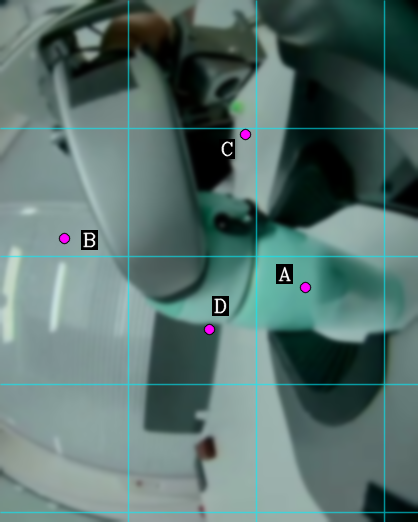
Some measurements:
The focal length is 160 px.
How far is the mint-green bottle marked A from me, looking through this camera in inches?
2.3
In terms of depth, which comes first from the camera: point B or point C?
point B
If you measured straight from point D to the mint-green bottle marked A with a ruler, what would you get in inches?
22.0
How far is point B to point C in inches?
37.0
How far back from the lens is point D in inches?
22.0
